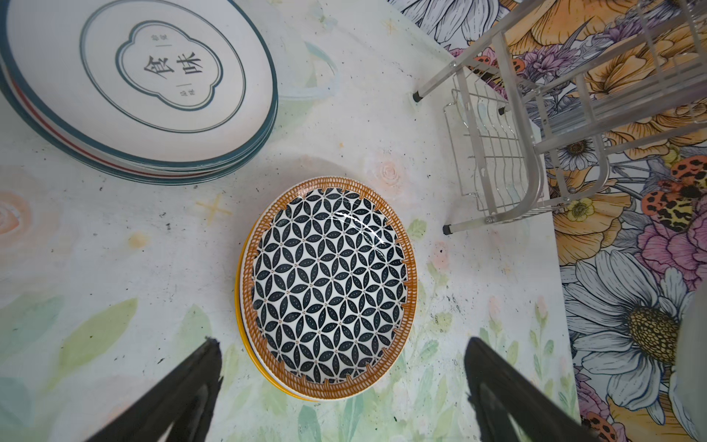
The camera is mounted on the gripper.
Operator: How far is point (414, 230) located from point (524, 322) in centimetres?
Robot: 33.2 centimetres
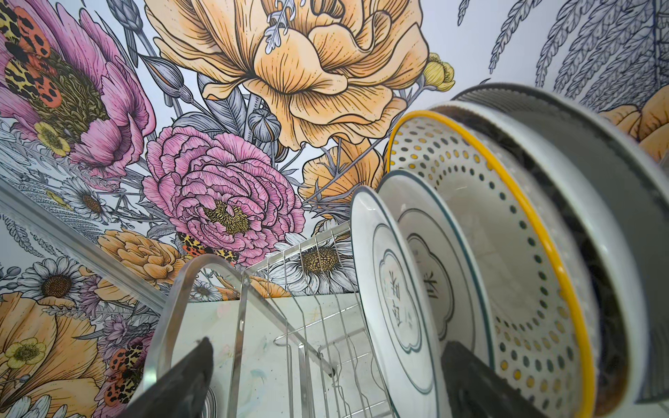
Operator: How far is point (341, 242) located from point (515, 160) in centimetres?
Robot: 42.1 centimetres
